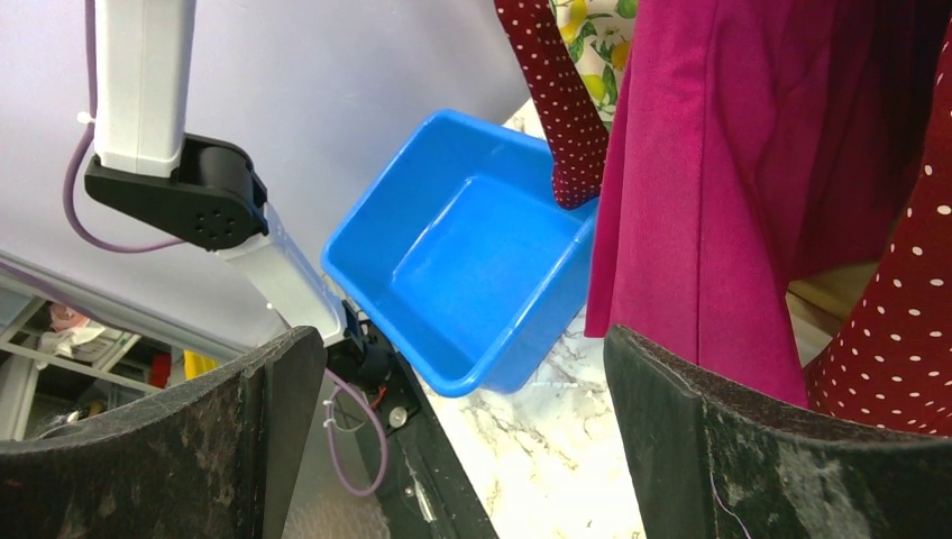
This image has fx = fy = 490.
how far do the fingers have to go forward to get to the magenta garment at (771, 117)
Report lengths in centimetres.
10.6
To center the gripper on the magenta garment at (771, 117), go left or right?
right
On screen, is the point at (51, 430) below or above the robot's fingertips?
below
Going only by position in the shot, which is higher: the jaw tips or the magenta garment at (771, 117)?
the magenta garment at (771, 117)
